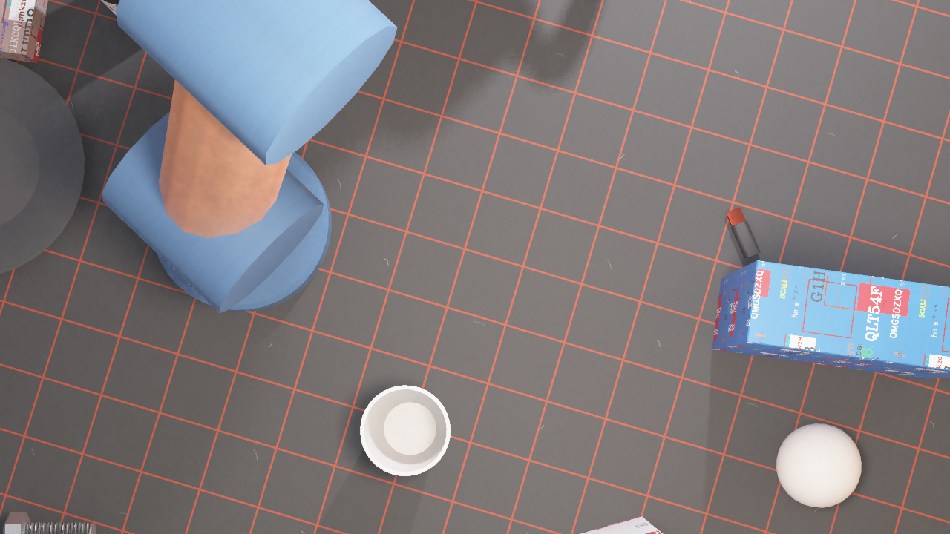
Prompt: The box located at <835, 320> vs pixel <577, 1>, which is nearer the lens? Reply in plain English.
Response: The box located at <835, 320> is in front.

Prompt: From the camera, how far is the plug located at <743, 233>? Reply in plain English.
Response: Around 1.4 metres.

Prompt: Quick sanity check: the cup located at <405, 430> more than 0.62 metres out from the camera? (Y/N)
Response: Y

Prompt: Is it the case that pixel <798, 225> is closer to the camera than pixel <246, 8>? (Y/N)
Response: N

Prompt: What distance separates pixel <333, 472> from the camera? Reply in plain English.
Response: 1.4 metres or so.

